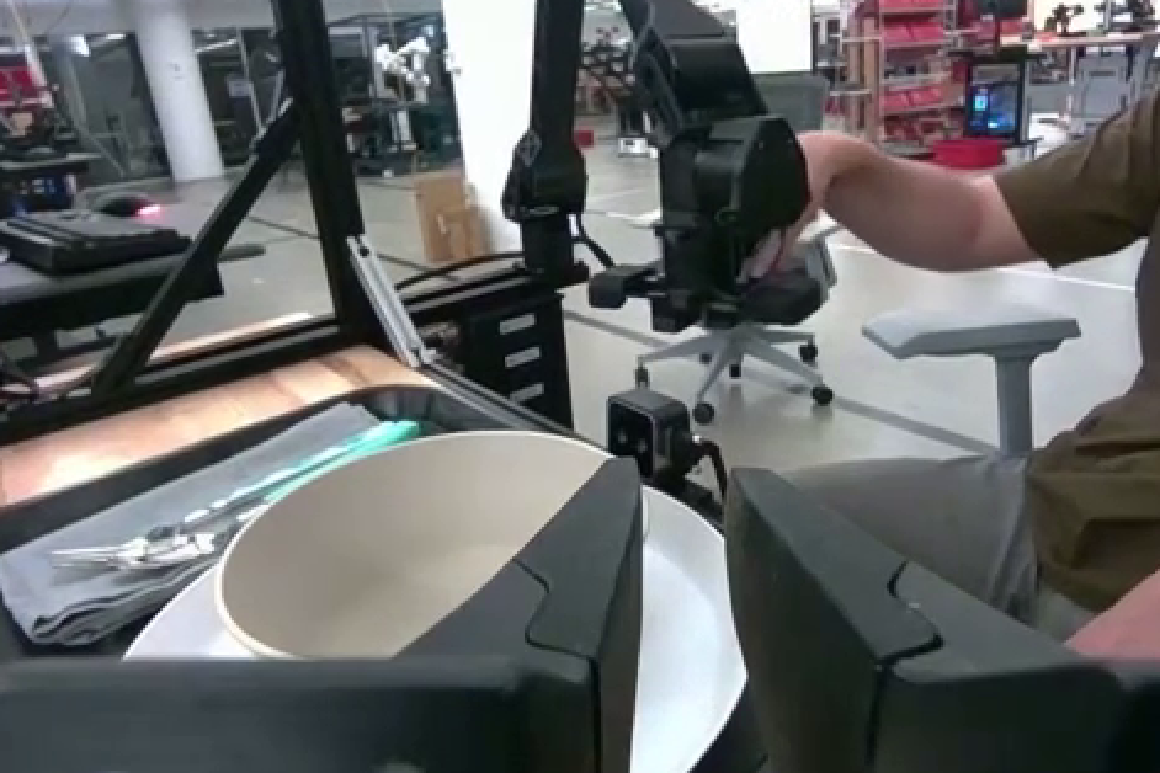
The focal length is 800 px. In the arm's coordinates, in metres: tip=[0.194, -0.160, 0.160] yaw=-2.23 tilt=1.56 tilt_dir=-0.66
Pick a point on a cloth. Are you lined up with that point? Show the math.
Cloth: at (70, 604)
Going straight down, the gripper lands: below the picture
Offset right in the picture ~ -0.288 m
Offset up in the picture ~ 0.222 m
Picture right, in the arm's axes = (cos(yaw), sin(yaw)) = (cos(-2.23), sin(-2.23)) = (-0.612, -0.790)
Picture up, in the arm's axes = (-sin(yaw), cos(yaw)) = (0.790, -0.612)
Move = offset right * picture right + offset up * picture up = -0.288 * (-0.612, -0.790) + 0.222 * (0.790, -0.612) = (0.352, 0.092) m
Goal = tip + move = (0.194, -0.160) + (0.352, 0.092) = (0.546, -0.068) m
Distance to move = sqrt(0.352**2 + 0.092**2) = 0.364 m
Lined up (within 0.02 m)? 0.364 >= 0.02, so no
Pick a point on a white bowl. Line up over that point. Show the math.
White bowl: at (370, 552)
Going straight down, the gripper lands: below the picture
Offset right in the picture ~ -0.138 m
Offset up in the picture ~ 0.231 m
Picture right, in the arm's axes = (cos(yaw), sin(yaw)) = (cos(-2.23), sin(-2.23)) = (-0.612, -0.790)
Picture up, in the arm's axes = (-sin(yaw), cos(yaw)) = (0.790, -0.612)
Move = offset right * picture right + offset up * picture up = -0.138 * (-0.612, -0.790) + 0.231 * (0.790, -0.612) = (0.267, -0.032) m
Goal = tip + move = (0.194, -0.160) + (0.267, -0.032) = (0.461, -0.192) m
Distance to move = sqrt(0.267**2 + (-0.032)**2) = 0.269 m
Lined up before the move (within 0.02 m)? 0.269 >= 0.02, so no
